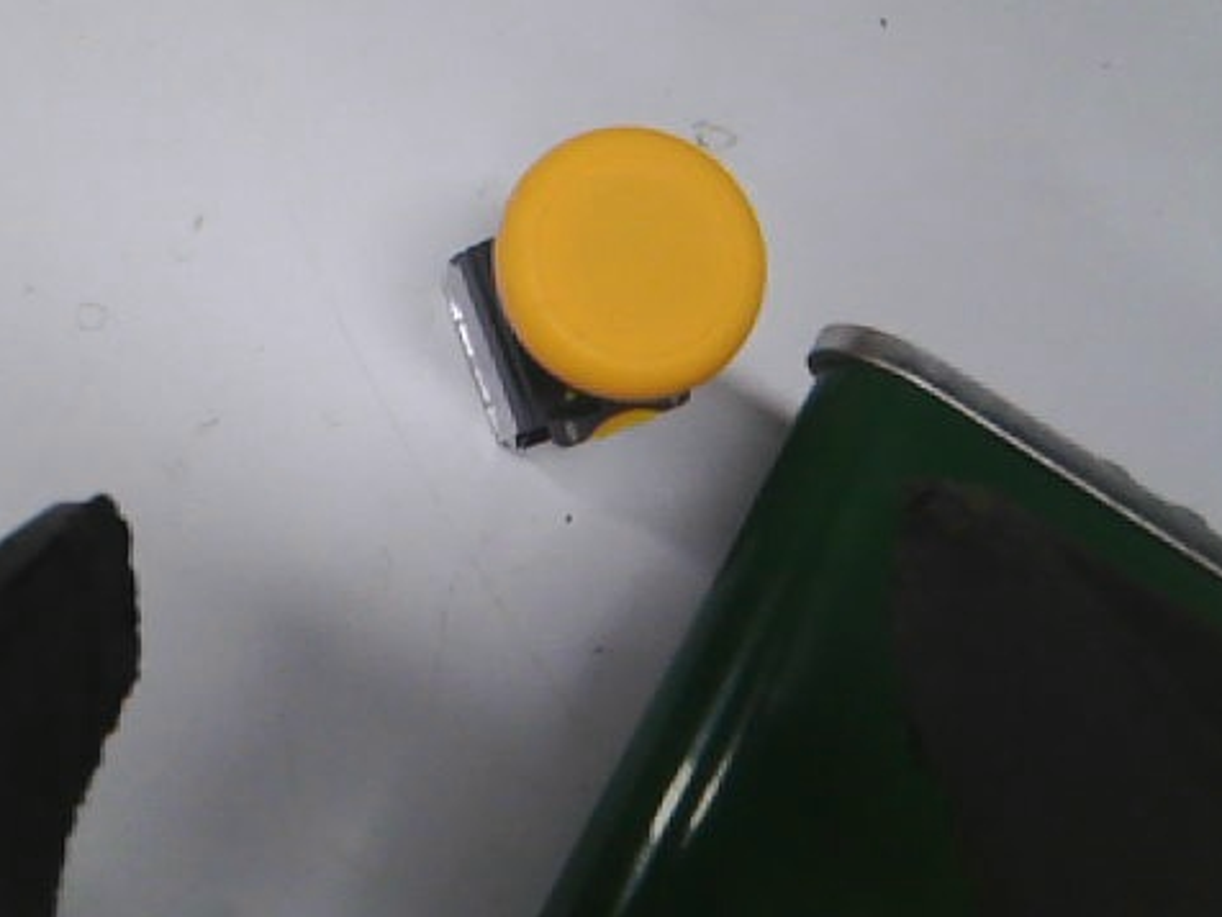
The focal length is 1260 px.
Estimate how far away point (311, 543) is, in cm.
22.9
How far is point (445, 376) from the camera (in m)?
0.239
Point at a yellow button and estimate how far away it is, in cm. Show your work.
Position in the image: (627, 247)
Edge pixels: (630, 129), (630, 399)
Size in the image = 399 − 129 = 270 px
Actual size ≈ 3.8 cm
Depth = focal length × actual size / size in the image = 1260 × 3.8 / 270 = 17.7 cm
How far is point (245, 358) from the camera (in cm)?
23.4
